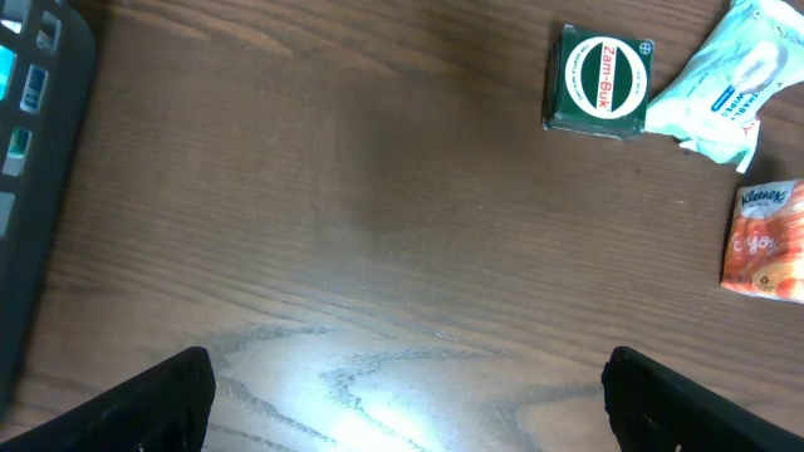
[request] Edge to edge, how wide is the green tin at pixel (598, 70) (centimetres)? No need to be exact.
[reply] 6 cm
